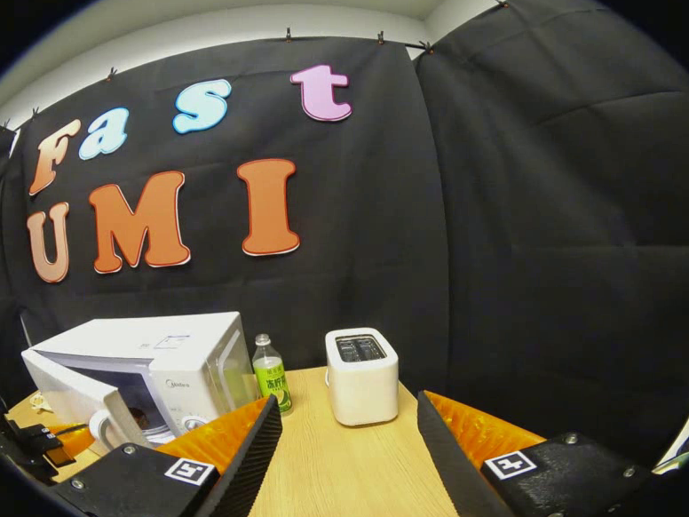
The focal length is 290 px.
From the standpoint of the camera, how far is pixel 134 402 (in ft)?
1.403

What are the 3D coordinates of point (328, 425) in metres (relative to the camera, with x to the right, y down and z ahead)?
(-0.031, 0.369, 0.468)

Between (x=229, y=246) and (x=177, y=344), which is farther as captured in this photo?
(x=229, y=246)

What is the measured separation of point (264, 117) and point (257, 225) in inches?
15.65

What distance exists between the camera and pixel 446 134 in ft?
2.907

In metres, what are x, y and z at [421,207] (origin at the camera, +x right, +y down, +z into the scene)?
(0.248, -0.189, 0.885)

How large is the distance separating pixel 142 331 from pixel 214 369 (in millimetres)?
228

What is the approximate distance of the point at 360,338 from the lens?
59.5 cm

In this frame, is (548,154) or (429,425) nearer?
(429,425)

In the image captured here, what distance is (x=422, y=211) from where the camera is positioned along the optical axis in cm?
88.5

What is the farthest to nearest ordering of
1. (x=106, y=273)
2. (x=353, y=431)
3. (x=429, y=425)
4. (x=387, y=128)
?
(x=387, y=128) > (x=106, y=273) > (x=353, y=431) > (x=429, y=425)

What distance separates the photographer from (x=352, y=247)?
83.8 centimetres

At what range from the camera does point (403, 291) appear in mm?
876

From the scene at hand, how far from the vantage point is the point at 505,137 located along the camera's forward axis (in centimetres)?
67.9

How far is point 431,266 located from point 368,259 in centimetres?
21.4

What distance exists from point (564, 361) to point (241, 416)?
0.768 m

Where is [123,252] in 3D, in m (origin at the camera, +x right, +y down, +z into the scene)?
(-0.679, -0.031, 0.681)

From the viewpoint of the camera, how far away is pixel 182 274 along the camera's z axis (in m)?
0.730

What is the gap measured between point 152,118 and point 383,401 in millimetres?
1120

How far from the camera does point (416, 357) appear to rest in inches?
35.06

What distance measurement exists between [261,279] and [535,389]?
0.871 metres

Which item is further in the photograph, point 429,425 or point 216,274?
point 216,274

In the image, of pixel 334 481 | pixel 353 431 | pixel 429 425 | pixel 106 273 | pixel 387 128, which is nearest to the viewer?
pixel 429 425
